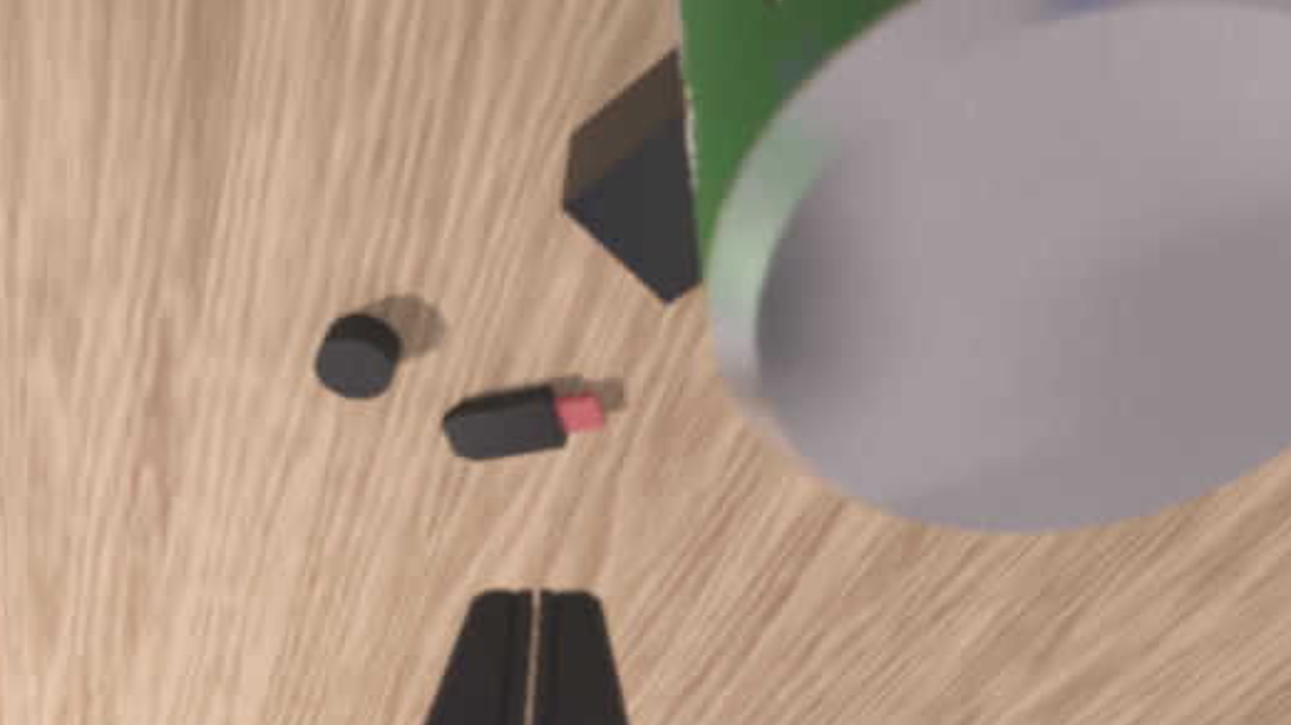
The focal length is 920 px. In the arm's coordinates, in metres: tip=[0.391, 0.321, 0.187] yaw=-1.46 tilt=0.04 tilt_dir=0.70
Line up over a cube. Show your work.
Cube: at (639, 182)
Where the gripper would land: (581, 181)
Gap right in the image ≈ 0.013 m
Gap up in the image ≈ 0.018 m
Image right, in the arm's axes = (cos(yaw), sin(yaw)) = (cos(-1.46), sin(-1.46)) = (0.111, -0.994)
Image up, in the arm's axes = (-sin(yaw), cos(yaw)) = (0.994, 0.111)
Move = gap right × image right + gap up × image up = 0.013 × (0.111, -0.994) + 0.018 × (0.994, 0.111) = (0.019, -0.011) m
New position = tip + move = (0.391, 0.321) + (0.019, -0.011) = (0.410, 0.310) m
Length of the move = √(0.019² + (-0.011)²) = 0.022 m
Already lined up (within 0.02 m)? 0.022 ≥ 0.02, so no
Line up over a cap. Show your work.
Cap: at (358, 356)
Where the gripper would land: (581, 181)
Gap right in the image ≈ -0.057 m
Gap up in the image ≈ -0.046 m
Image right, in the arm's axes = (cos(yaw), sin(yaw)) = (cos(-1.46), sin(-1.46)) = (0.111, -0.994)
Image up, in the arm's axes = (-sin(yaw), cos(yaw)) = (0.994, 0.111)
Move = gap right × image right + gap up × image up = -0.057 × (0.111, -0.994) + (-0.046) × (0.994, 0.111) = (-0.052, 0.052) m
New position = tip + move = (0.391, 0.321) + (-0.052, 0.052) = (0.339, 0.373) m
Length of the move = √((-0.052)² + 0.052²) = 0.074 m
Already lined up (within 0.02 m)? 0.074 ≥ 0.02, so no
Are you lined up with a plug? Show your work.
Plug: at (520, 423)
Where the gripper would land: (581, 181)
Gap right in the image ≈ -0.018 m
Gap up in the image ≈ -0.071 m
Image right, in the arm's axes = (cos(yaw), sin(yaw)) = (cos(-1.46), sin(-1.46)) = (0.111, -0.994)
Image up, in the arm's axes = (-sin(yaw), cos(yaw)) = (0.994, 0.111)
Move = gap right × image right + gap up × image up = -0.018 × (0.111, -0.994) + (-0.071) × (0.994, 0.111) = (-0.073, 0.010) m
New position = tip + move = (0.391, 0.321) + (-0.073, 0.010) = (0.318, 0.331) m
Length of the move = √((-0.073)² + 0.010²) = 0.074 m
Lined up (within 0.02 m)? 0.074 ≥ 0.02, so no
